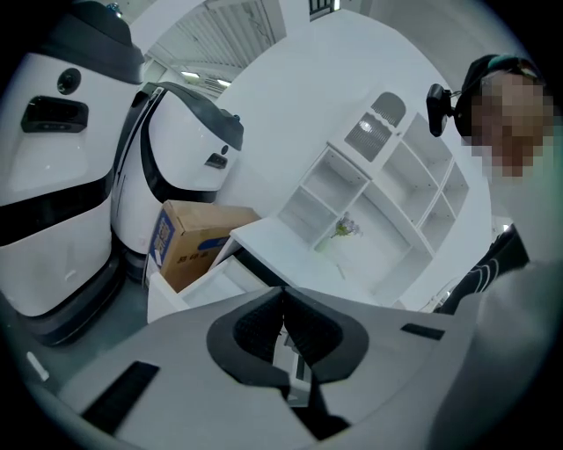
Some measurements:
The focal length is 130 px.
I want to know how far the point at (x=169, y=145) is from the camera. [cm] Answer: 38.8
what is distance between the point at (x=376, y=136) and the point at (x=169, y=145)
[cm] Answer: 98.9
What depth would a depth sensor at the camera report for the point at (x=303, y=143)? [cm] Answer: 86.9
Quick one: depth of the point at (x=287, y=156)? [cm] Answer: 90.5
Can you tell how far the point at (x=349, y=293) is from the camera? [cm] Answer: 60.0
Check which of the point at (x=244, y=203) and the point at (x=328, y=272) is farther from the camera. Answer: point at (x=244, y=203)
How far does the camera sit from the point at (x=376, y=136)? [cm] Answer: 54.9
